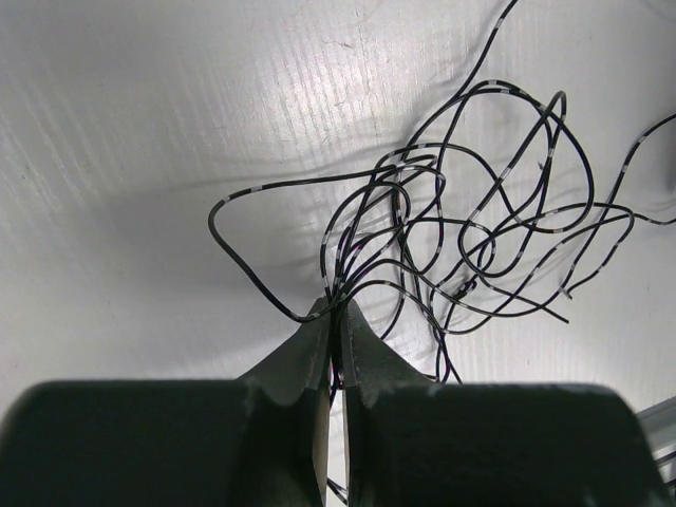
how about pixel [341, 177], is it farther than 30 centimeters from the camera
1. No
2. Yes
1.
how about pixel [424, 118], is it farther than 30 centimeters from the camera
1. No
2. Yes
1.
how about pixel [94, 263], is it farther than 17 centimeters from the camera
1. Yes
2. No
2.
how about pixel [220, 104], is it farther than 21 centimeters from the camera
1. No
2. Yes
1.
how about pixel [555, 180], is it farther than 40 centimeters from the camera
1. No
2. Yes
1.
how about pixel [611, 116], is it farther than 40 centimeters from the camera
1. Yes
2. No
2.
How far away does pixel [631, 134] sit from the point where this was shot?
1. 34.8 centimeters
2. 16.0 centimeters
2.
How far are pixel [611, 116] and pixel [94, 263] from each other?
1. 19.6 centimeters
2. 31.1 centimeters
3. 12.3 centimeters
1.
